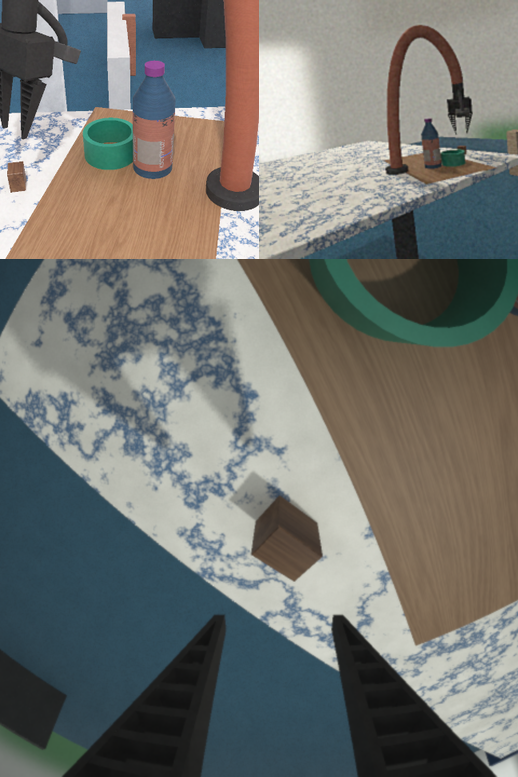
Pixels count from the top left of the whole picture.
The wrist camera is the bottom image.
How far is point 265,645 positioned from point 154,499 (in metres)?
1.47

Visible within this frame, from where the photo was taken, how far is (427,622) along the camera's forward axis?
0.26 metres

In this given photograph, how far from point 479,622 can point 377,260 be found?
0.31 meters

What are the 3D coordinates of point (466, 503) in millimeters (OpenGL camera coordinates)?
(142, 10, -196)

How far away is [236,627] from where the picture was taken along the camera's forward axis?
147.3cm

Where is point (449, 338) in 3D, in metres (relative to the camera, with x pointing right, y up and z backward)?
(0.077, 0.074, -0.106)

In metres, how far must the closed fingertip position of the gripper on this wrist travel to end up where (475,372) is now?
0.17

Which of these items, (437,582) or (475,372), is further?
(437,582)

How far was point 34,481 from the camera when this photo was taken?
1140 mm

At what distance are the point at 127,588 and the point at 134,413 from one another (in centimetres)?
137.3

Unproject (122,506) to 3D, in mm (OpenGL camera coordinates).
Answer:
(-94, 8, -216)

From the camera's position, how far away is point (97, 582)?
1.40 metres

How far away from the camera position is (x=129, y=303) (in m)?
0.15

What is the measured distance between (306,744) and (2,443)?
2.82 m

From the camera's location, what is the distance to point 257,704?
1.88 metres

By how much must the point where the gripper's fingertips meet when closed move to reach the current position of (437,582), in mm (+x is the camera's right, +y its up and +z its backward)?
(134, -10, -107)

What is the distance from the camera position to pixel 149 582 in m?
1.36

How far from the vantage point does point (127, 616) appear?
59.10 inches

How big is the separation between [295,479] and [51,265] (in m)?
0.21

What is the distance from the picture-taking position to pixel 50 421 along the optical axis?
0.609 feet

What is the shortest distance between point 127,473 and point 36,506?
4.357 ft
